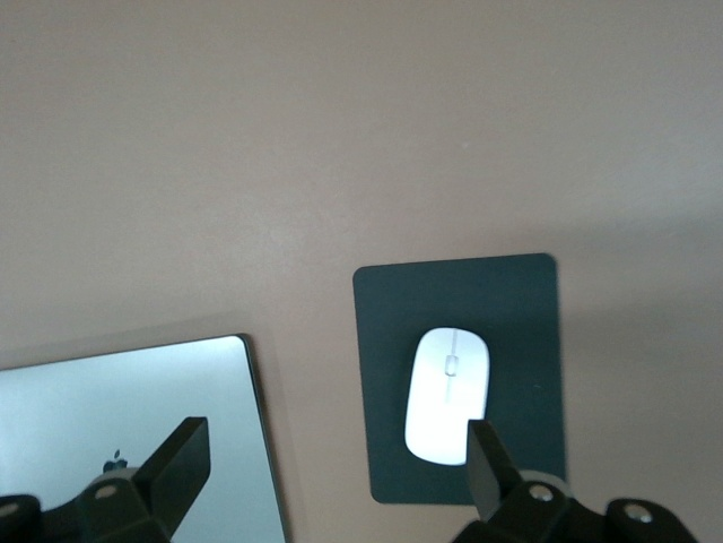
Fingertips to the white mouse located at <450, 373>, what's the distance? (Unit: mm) Estimated at 190 millimeters.
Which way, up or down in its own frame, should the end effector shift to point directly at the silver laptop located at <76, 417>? It's down in the gripper's frame.
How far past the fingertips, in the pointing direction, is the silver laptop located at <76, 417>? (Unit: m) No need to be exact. Approx. 0.24 meters.
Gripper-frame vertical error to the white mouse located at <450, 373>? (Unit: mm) Move 28 millimeters down.
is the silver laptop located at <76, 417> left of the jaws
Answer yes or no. yes
